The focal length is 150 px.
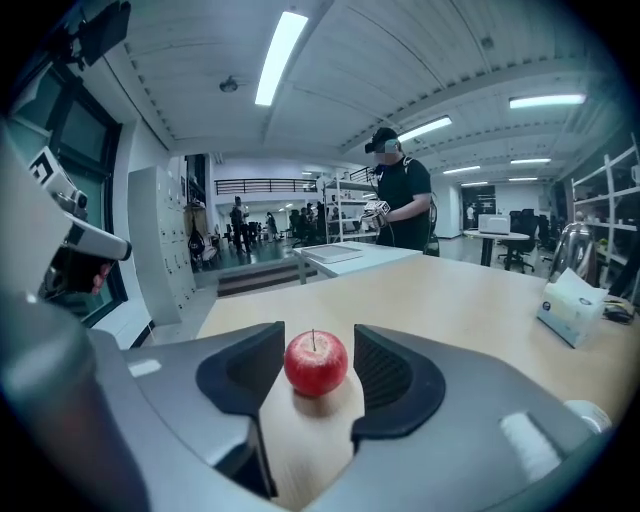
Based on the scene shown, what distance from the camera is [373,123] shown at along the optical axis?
229.6 centimetres

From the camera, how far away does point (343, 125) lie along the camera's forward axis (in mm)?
2397

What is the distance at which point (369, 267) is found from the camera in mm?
630

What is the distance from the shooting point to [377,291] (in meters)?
0.419

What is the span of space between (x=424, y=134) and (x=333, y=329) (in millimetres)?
4128

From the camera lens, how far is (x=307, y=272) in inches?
108.80

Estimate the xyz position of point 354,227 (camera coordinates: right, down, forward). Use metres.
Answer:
(0.948, -0.652, 4.168)

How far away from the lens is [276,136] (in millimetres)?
2574

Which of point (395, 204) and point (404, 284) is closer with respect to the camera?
point (404, 284)

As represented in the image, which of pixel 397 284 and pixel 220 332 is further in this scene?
pixel 397 284

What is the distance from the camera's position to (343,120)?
223.5 centimetres

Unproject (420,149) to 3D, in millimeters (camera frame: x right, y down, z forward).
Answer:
(2637, -2679, 3127)

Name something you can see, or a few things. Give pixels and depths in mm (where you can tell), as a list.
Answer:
- white tissue box [570,299]
- red apple [316,363]: 133 mm

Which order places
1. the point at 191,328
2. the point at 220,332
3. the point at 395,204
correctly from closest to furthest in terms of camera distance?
the point at 220,332 < the point at 395,204 < the point at 191,328

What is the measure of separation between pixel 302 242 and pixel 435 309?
4437 mm

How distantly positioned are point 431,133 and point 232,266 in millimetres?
5068

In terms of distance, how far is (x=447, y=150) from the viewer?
8.677 feet

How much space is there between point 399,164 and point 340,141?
2.801m
